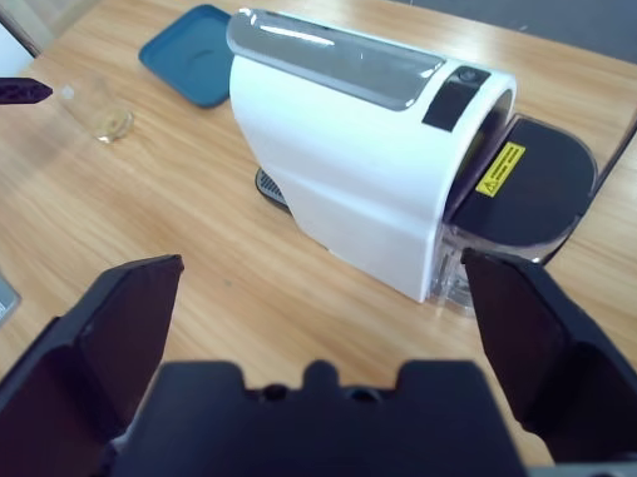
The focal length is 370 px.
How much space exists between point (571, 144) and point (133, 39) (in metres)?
0.784

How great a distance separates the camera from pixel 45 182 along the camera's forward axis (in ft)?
2.009

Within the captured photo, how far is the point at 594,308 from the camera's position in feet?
1.158

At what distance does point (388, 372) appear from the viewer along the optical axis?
36.3cm

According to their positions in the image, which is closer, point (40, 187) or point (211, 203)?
point (211, 203)

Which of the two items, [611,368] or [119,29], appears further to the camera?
[119,29]

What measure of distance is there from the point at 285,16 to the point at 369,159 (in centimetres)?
13.5

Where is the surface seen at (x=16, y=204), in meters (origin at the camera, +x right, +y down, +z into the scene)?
(-0.480, -0.053, 0.603)

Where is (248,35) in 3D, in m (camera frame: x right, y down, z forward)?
(-0.052, -0.150, 0.294)

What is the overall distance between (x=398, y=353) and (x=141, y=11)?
833 mm

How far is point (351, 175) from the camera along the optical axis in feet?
0.903

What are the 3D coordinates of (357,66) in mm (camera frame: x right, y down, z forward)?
(26, -112, 255)

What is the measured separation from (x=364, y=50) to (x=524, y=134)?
12.5 cm

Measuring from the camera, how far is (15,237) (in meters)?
0.568

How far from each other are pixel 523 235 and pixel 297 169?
0.180 m

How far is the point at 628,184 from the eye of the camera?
406 millimetres

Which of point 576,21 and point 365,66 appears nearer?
point 365,66

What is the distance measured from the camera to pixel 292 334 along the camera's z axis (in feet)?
1.324

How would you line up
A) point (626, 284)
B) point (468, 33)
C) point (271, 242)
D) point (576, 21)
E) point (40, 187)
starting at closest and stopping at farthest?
point (626, 284), point (271, 242), point (468, 33), point (40, 187), point (576, 21)

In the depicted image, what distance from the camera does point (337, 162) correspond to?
27.6 cm

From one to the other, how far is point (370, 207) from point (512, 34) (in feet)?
1.439

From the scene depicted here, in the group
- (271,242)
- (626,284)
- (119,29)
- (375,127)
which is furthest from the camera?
(119,29)

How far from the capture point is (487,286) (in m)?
0.104
